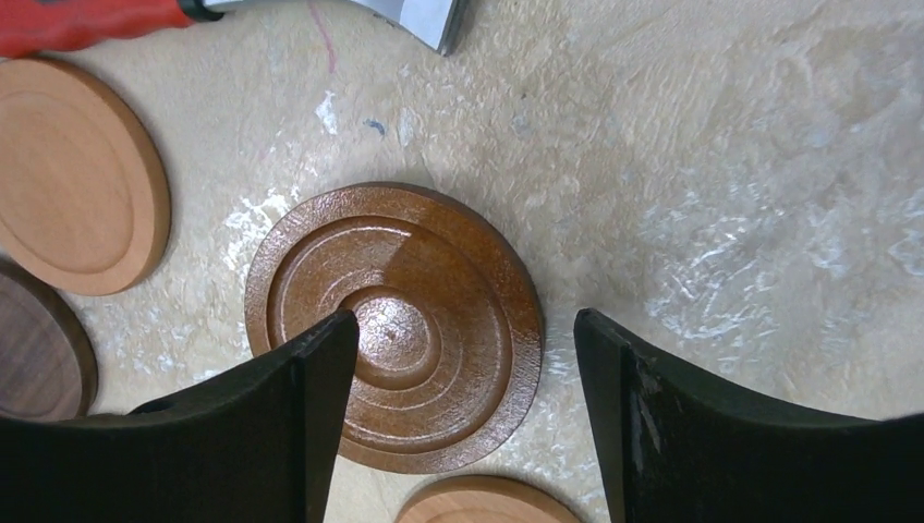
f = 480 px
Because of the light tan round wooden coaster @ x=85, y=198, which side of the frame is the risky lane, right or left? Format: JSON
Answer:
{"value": "left"}
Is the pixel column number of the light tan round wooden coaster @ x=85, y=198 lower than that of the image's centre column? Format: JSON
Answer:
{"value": "yes"}
